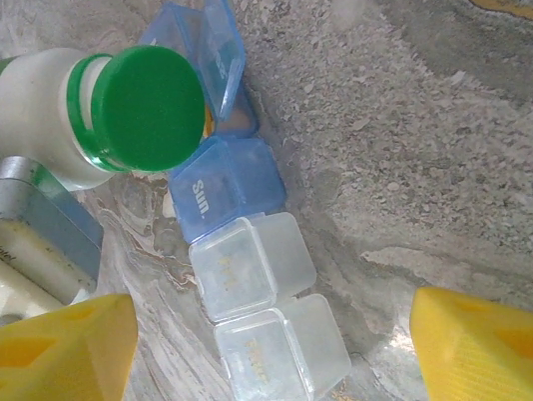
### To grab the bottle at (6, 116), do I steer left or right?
left

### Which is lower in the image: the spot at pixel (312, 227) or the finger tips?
the finger tips

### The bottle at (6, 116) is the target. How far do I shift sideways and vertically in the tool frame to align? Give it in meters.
left by 0.081 m / up by 0.034 m

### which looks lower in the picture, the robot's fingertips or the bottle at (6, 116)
the robot's fingertips

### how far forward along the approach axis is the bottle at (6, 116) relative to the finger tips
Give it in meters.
0.044 m

